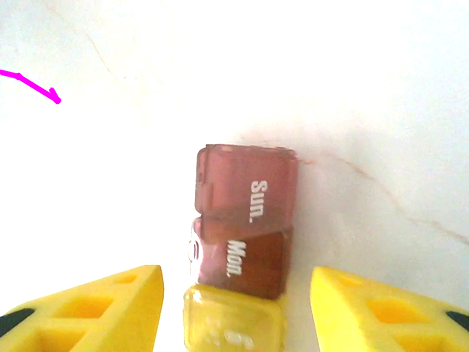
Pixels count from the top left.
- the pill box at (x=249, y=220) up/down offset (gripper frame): 0.9 centimetres up
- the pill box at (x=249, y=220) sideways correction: 0.5 centimetres right
